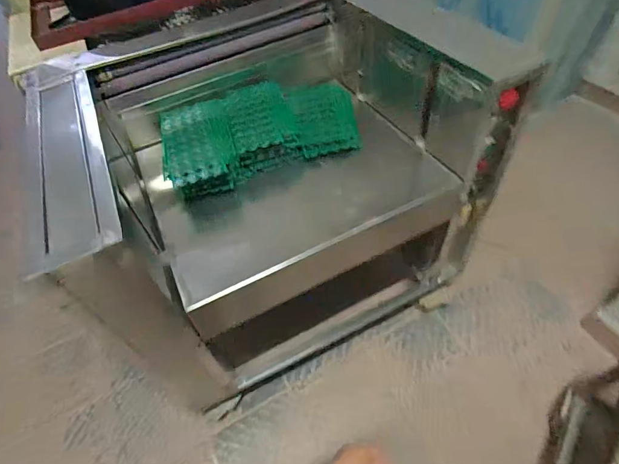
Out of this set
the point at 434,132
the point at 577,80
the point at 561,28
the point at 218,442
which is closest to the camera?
the point at 434,132

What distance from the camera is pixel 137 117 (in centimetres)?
107.1

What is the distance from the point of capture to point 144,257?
29.64 inches

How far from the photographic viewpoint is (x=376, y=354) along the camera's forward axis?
1.373 metres

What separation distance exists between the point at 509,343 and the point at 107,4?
1682 mm

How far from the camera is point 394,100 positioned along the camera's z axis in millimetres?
1035

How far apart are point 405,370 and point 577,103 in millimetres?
1830

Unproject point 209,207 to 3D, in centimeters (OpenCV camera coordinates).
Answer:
(-26.2, -6.5, 96.4)

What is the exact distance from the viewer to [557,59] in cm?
190.3

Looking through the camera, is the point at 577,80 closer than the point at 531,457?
No

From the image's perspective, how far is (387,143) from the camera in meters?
1.014

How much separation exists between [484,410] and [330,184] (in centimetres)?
89.9

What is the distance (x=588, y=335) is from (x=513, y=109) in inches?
42.19

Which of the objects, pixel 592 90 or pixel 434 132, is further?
pixel 592 90

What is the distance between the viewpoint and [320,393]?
1.300 m

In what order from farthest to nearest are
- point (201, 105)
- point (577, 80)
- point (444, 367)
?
1. point (577, 80)
2. point (444, 367)
3. point (201, 105)

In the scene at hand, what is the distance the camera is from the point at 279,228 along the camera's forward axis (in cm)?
101.8

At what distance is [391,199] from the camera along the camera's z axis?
103.7 centimetres

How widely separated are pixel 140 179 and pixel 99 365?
2.458 feet

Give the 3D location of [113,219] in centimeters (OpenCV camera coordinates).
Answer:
(-30.0, -2.0, 55.6)

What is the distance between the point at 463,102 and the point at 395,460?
1058 mm

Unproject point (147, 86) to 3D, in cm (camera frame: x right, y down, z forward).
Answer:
(-45.9, -41.3, 101.9)

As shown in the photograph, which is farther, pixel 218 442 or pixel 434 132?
pixel 218 442
